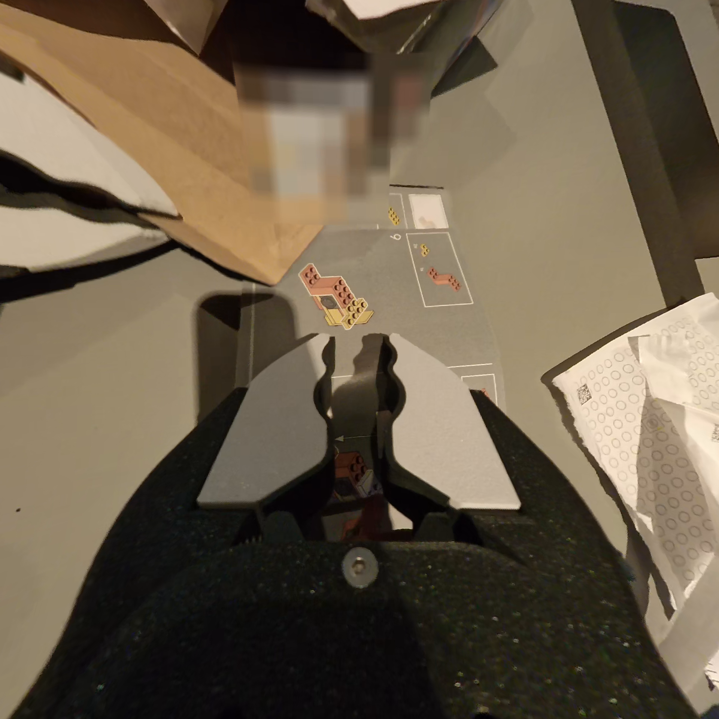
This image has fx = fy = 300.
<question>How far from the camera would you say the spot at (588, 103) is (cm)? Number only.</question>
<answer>25.3</answer>
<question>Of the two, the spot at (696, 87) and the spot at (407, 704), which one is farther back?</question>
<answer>spot at (696, 87)</answer>
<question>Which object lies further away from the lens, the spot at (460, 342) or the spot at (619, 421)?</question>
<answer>spot at (619, 421)</answer>
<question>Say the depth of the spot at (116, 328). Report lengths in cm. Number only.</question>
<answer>14.9</answer>
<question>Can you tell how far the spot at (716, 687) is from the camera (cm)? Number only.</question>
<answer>19.4</answer>
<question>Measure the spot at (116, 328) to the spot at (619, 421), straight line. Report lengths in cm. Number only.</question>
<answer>30.0</answer>
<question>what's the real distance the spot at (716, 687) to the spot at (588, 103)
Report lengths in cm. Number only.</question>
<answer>43.1</answer>
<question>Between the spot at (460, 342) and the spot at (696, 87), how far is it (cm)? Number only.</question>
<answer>39.8</answer>
